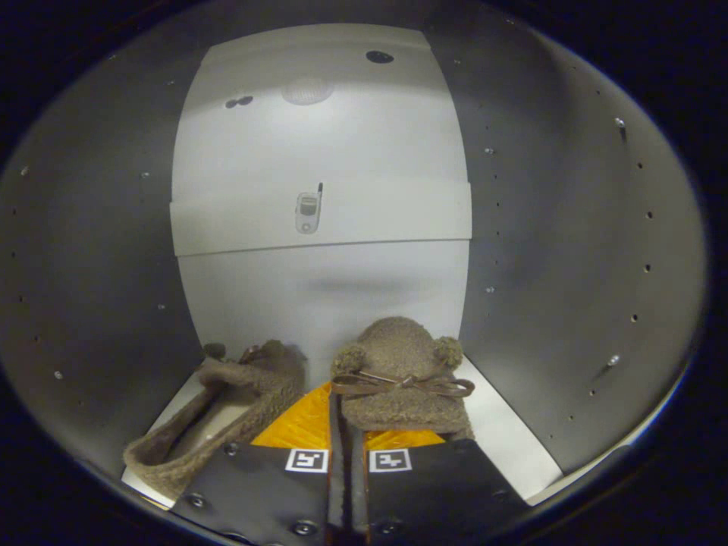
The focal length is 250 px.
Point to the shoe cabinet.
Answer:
[87,250]

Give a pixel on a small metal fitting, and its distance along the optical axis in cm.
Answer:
(308,211), 24.0 cm

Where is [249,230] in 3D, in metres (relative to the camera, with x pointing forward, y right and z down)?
(0.236, -0.119, -0.052)

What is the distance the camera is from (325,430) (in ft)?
0.274

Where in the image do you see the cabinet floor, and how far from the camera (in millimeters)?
[504, 432], 147 millimeters

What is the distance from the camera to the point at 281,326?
0.271 metres

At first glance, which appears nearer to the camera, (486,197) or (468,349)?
(486,197)

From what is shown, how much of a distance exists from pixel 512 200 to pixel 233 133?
0.981 feet

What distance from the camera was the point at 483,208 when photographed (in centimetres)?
23.5

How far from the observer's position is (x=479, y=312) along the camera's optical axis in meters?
0.255

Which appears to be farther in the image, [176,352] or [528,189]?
[176,352]

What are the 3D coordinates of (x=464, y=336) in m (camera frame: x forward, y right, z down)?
(0.286, 0.127, 0.090)

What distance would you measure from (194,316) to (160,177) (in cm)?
20.0

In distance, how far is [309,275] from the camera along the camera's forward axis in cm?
25.8

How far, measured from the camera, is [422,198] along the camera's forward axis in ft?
0.817

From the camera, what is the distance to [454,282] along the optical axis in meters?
0.279

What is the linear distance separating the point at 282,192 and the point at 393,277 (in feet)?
0.515

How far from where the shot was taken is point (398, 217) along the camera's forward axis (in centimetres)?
25.2

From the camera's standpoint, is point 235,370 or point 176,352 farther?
point 176,352

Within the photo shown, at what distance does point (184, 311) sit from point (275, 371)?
166 millimetres
